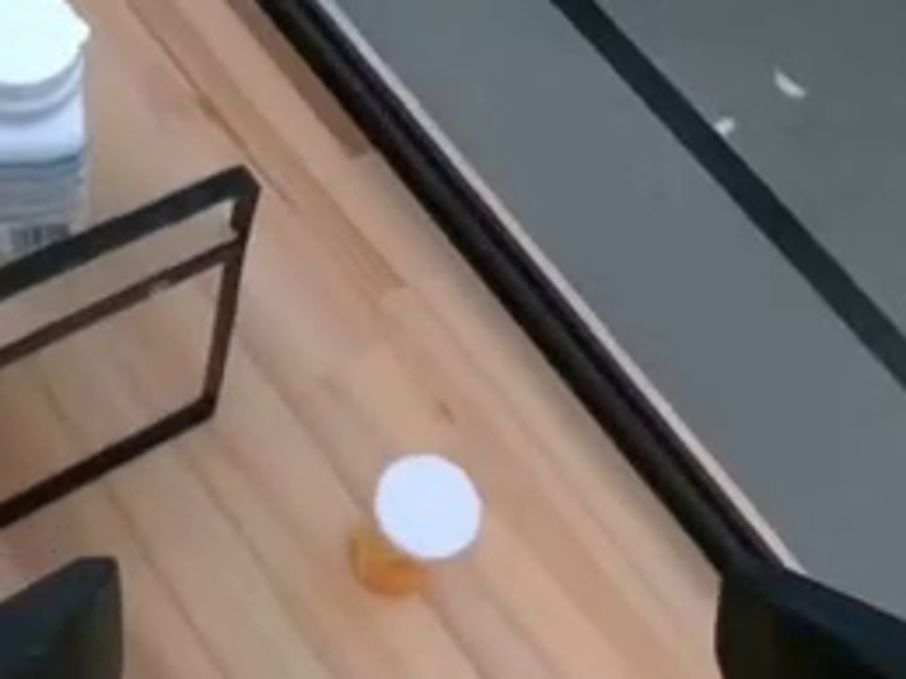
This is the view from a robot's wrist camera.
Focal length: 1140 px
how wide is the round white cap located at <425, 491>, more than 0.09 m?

nope

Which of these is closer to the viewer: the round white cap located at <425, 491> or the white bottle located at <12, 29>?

the white bottle

